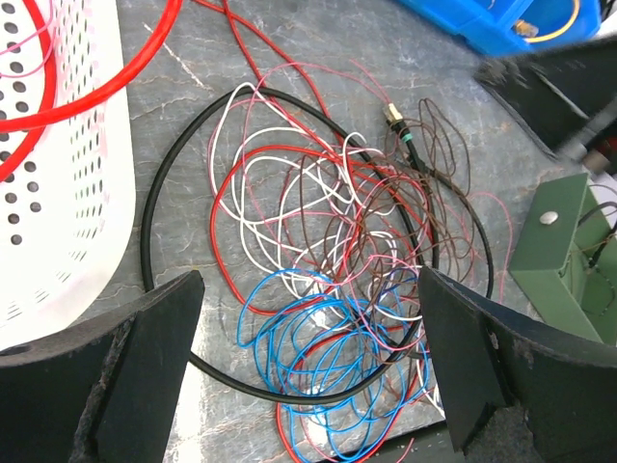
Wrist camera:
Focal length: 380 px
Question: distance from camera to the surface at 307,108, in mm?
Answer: About 336 mm

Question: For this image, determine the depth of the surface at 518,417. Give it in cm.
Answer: About 7.7 cm

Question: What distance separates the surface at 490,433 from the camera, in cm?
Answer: About 8.9 cm

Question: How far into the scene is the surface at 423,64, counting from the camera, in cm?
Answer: About 45.3 cm

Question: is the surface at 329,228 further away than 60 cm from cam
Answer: Nope

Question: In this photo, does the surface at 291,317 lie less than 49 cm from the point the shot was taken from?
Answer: Yep

